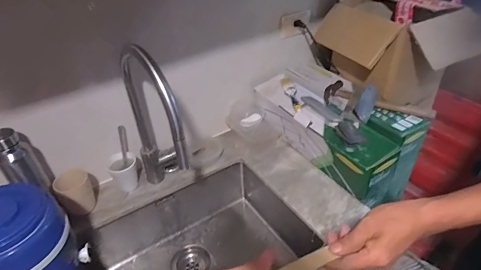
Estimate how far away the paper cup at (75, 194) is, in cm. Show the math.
Edges: (77, 168), (77, 215)
True span: about 12.0 cm
Span in pixels = 215 - 168 = 47 px
Focal length: about 320 px
Distance from the camera = focal length * true span / span in pixels = 320 * 12.0 / 47 = 81.7 cm
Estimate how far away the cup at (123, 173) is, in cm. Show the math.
Edges: (128, 151), (127, 192)
True span: about 11.0 cm
Span in pixels = sqrt((128 - 127)^2 + (192 - 151)^2) = 41 px
Distance from the camera = focal length * true span / span in pixels = 320 * 11.0 / 41 = 85.9 cm
